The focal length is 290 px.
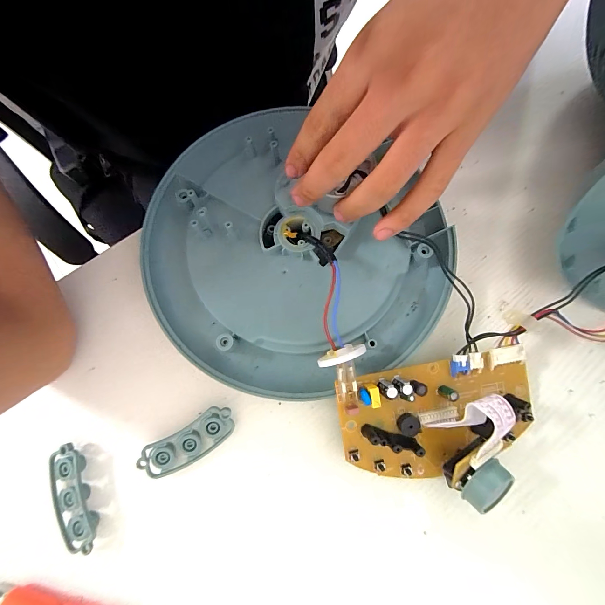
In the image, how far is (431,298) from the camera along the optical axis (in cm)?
22.8

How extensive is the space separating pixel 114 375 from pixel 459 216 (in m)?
0.323

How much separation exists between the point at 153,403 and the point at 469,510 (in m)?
0.245

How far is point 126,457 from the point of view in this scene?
0.716ft

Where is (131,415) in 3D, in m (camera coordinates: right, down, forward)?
(-0.130, 0.086, 0.222)

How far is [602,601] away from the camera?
0.196m

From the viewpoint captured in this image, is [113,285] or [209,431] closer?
[209,431]

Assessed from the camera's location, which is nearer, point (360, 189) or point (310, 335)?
point (360, 189)

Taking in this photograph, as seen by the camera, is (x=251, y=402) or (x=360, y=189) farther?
(x=251, y=402)

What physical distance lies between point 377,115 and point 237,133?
146 millimetres

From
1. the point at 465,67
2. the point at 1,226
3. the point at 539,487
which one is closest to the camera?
the point at 465,67

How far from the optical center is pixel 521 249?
0.249 metres

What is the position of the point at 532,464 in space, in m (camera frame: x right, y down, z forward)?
(0.166, 0.117, 0.211)

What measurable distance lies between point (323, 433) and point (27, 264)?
240 mm

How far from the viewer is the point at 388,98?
0.446 ft

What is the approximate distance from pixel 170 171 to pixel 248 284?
0.118 meters

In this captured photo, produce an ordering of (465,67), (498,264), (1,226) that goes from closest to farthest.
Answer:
1. (465,67)
2. (1,226)
3. (498,264)

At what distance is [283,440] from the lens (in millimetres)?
227

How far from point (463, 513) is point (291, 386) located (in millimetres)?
152

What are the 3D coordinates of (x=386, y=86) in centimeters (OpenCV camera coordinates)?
(3.8, -9.9, 13.4)

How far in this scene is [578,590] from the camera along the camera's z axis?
0.198m

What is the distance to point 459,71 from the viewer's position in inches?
5.18

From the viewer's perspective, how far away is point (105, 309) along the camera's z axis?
246 mm
